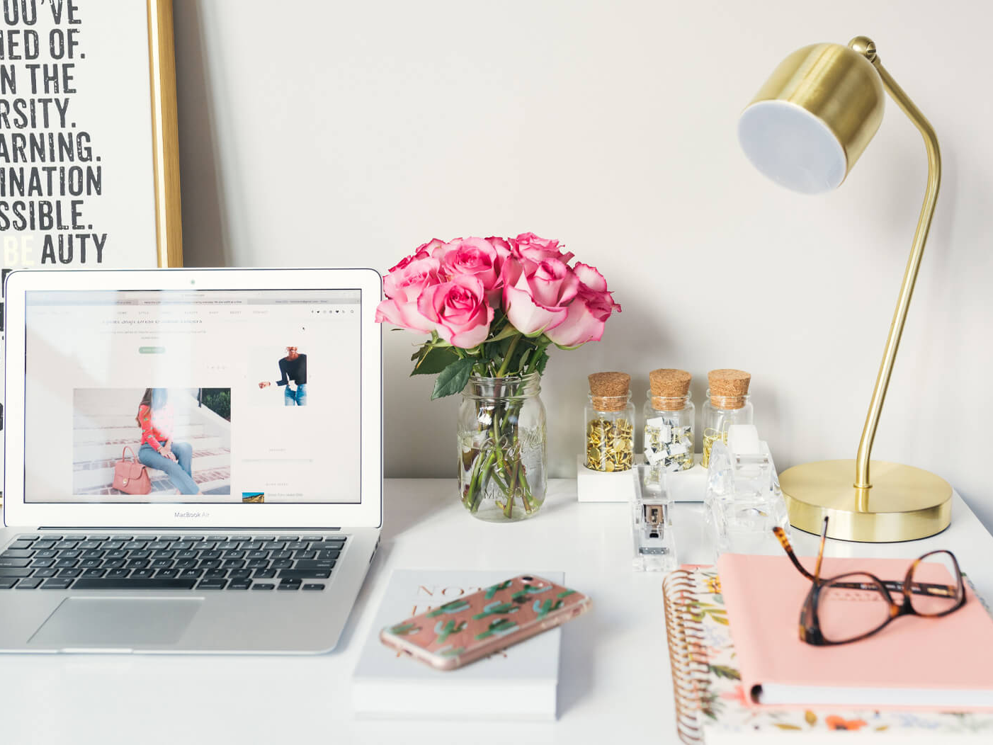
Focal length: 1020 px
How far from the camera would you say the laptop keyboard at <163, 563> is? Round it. 79 centimetres.
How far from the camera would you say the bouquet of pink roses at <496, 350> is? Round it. 88 centimetres.
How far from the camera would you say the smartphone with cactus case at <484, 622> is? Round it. 65 centimetres.
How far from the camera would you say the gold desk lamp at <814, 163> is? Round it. 77 centimetres.
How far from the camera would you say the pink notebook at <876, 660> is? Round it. 59 centimetres.
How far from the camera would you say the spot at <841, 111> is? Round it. 72 centimetres.
